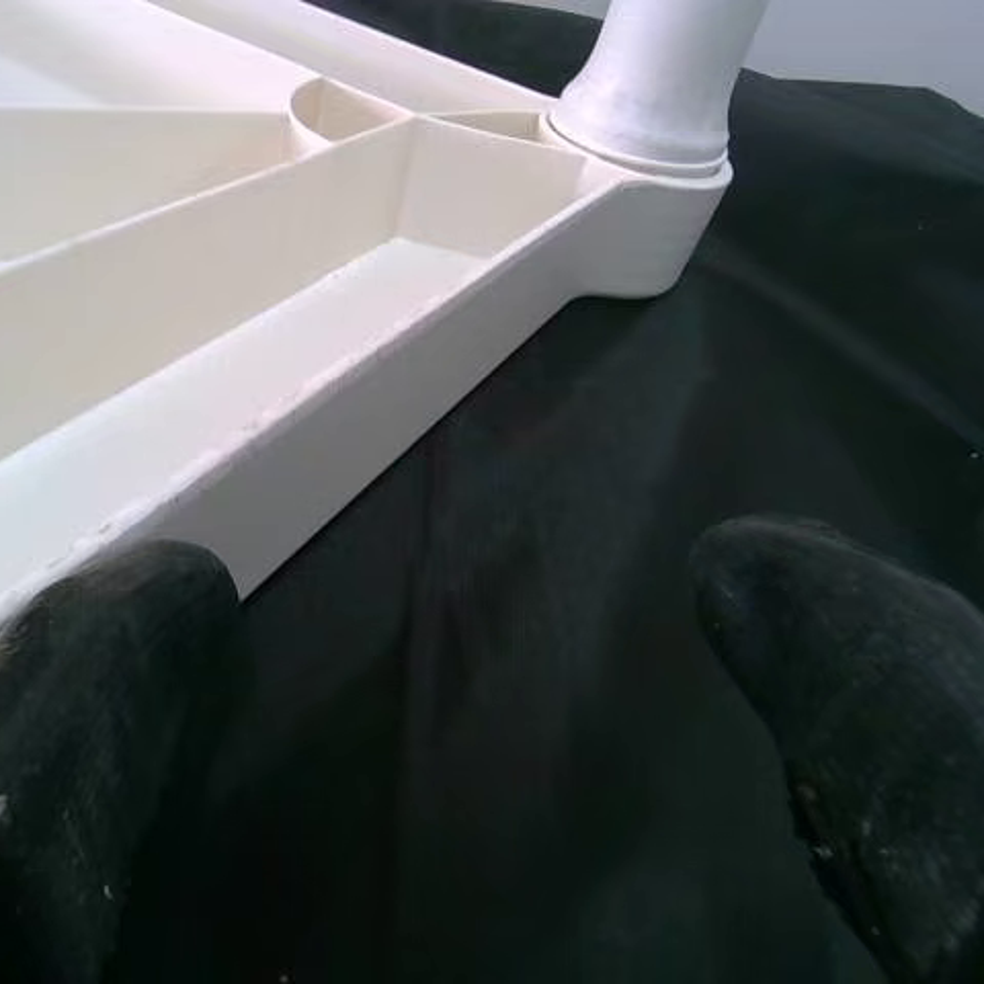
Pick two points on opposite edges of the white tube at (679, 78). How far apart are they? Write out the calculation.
Physical span ≈ 3.5 cm
Opposite edges: (592, 56), (730, 92)
Span in the image = √((730 − 592)² + (92 − 56)²) = 143 px
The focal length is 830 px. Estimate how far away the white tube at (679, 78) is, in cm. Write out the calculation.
Distance from the camera = focal length × physical span ÷ span in the image = 830 × 3.5 ÷ 143 = 20.3 cm
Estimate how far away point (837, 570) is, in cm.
7.7
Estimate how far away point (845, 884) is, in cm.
7.2
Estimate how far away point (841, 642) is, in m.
0.072
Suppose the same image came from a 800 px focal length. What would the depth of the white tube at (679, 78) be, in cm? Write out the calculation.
Distance from the camera = focal length × physical span ÷ span in the image = 800 × 3.5 ÷ 143 = 19.6 cm
